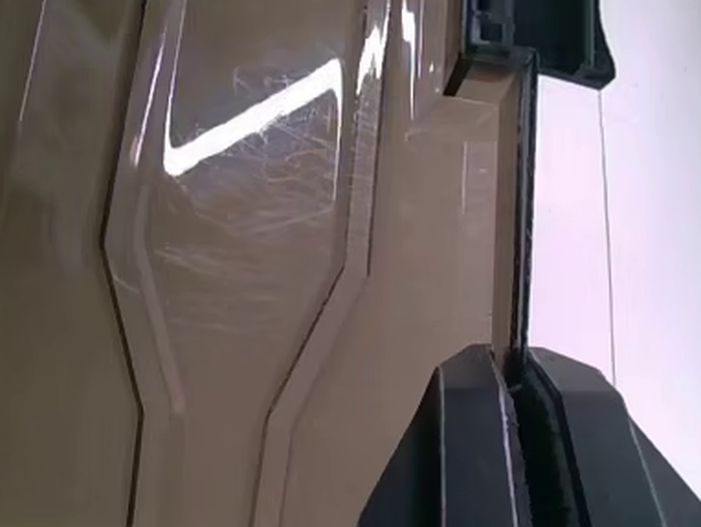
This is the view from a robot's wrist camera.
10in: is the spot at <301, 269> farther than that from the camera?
no
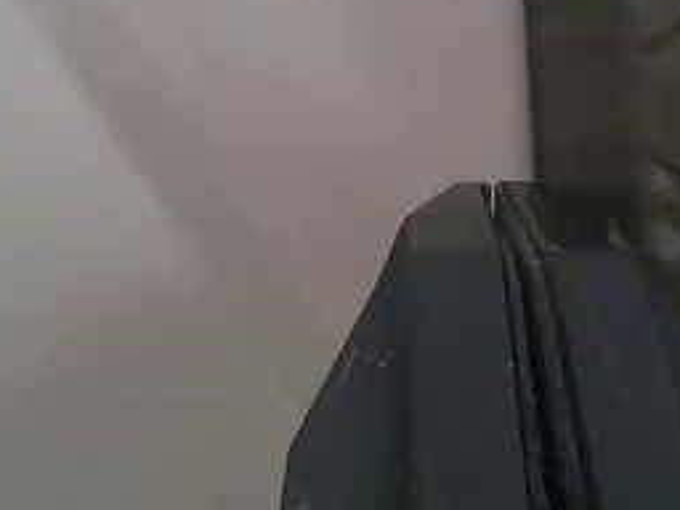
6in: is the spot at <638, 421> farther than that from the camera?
no
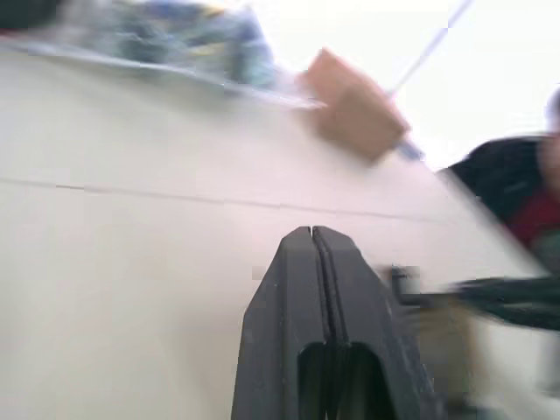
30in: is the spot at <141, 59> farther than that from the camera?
no
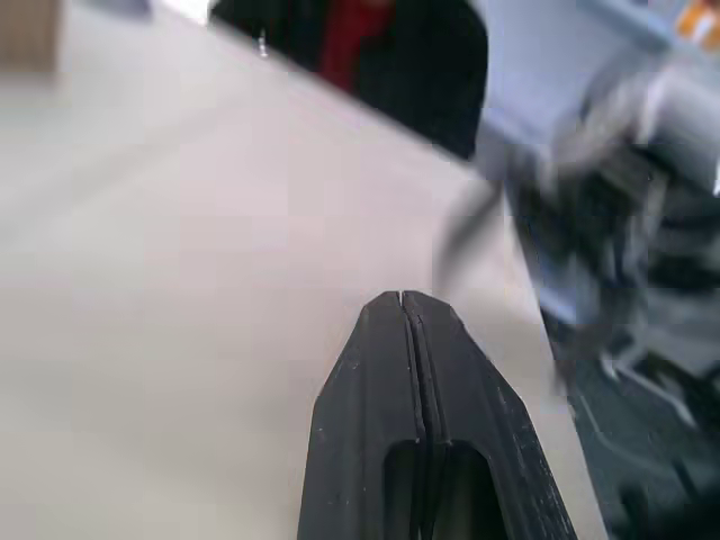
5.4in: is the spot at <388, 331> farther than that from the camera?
no
